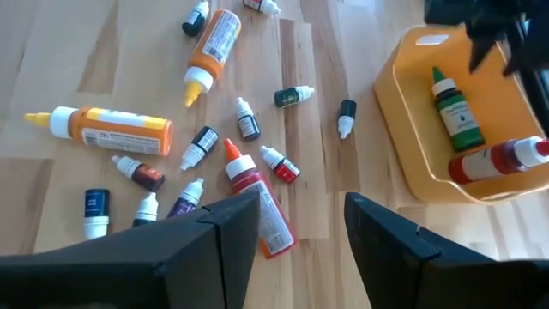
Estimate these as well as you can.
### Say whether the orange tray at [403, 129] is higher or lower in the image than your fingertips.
The orange tray at [403, 129] is higher in the image.

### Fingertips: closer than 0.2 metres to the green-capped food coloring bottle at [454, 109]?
Nope

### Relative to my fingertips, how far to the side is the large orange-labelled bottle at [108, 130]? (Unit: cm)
Centering the tool tip on the large orange-labelled bottle at [108, 130] calls for a sideways translation of 15.9 centimetres left.

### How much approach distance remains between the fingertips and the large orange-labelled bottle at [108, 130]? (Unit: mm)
Counting only the direction the gripper points, the large orange-labelled bottle at [108, 130] is ahead of the jaw tips by 137 millimetres.

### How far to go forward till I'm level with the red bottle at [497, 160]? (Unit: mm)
Only counting the approach direction, the red bottle at [497, 160] is forward of the fingertip plane by 188 millimetres.

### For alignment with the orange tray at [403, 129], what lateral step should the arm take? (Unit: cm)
Lining my fingers up with the orange tray at [403, 129] takes a sideways move of 13.6 centimetres right.

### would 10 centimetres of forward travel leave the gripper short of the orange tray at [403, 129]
Yep

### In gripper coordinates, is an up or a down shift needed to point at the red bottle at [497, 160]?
In gripper coordinates, the vertical direction toward the red bottle at [497, 160] is down.

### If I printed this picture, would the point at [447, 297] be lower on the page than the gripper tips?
Yep.

